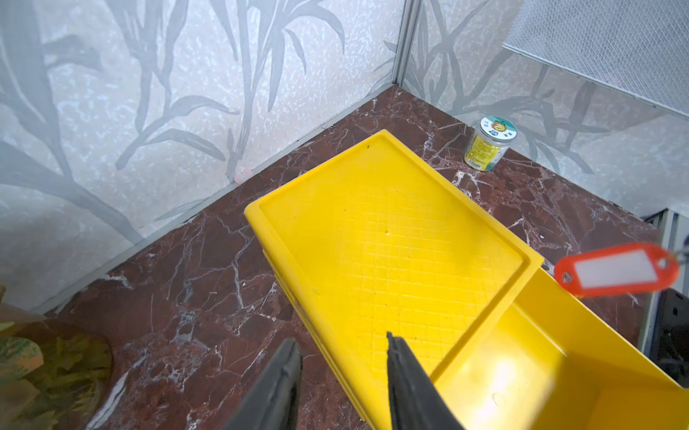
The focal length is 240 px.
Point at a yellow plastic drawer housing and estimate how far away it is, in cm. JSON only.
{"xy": [388, 254], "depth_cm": 20.9}
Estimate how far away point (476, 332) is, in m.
0.176
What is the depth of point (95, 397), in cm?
31.7
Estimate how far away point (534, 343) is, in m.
0.240
